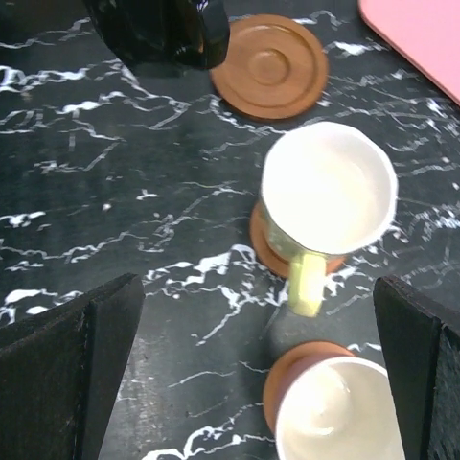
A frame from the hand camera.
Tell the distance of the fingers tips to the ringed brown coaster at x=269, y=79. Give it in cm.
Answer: approximately 28.9 centimeters
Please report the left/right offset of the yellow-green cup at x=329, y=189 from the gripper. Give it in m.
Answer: right by 0.041 meters
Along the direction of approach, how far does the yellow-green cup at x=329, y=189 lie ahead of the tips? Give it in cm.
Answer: approximately 10.4 centimeters
